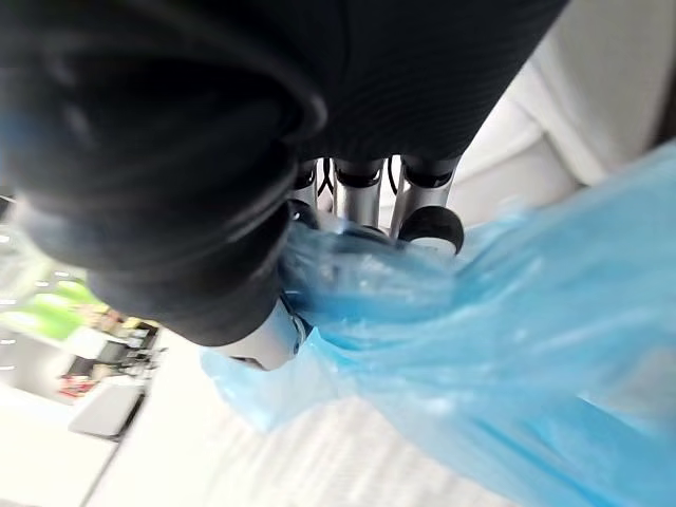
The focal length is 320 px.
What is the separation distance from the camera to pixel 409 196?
107mm

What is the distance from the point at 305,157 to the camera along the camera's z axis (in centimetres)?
7.4

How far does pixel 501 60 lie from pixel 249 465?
1268mm

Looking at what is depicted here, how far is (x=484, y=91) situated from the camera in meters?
0.064

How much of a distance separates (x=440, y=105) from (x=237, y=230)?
0.049 m

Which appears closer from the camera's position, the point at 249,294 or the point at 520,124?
the point at 249,294

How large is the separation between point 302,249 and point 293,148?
0.048 metres

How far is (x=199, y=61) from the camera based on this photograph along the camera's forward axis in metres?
0.046

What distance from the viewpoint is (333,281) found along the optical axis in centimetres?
10.8

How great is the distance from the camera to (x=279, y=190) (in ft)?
0.209

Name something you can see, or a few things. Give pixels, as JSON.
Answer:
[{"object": "bunched blue bag", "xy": [507, 316]}]

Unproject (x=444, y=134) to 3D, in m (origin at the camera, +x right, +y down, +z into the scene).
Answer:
(0.027, -0.031, 0.074)

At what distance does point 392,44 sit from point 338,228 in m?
0.065

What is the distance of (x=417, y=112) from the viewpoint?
66 mm

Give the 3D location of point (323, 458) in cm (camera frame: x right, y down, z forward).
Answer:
(-1.1, 52.3, 87.4)

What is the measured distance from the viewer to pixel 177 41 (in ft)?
0.143

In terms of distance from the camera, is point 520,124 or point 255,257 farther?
point 520,124

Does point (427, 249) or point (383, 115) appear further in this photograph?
point (427, 249)
